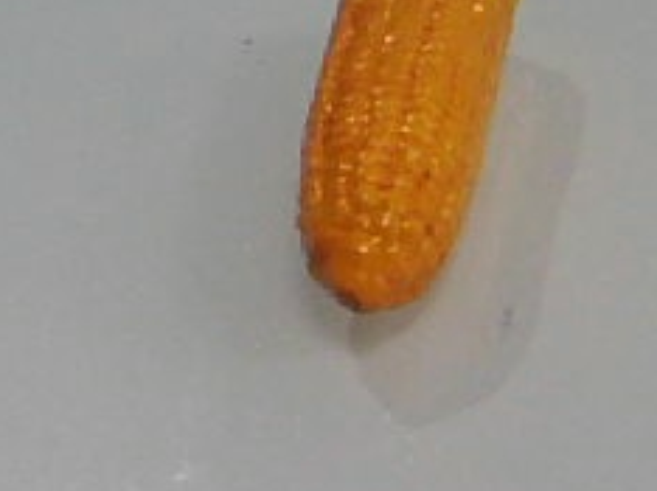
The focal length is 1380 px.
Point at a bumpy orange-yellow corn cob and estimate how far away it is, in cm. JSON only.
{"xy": [414, 60], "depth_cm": 33.0}
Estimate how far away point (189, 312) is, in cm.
33.9
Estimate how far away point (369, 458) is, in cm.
29.5
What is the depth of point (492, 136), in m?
0.37
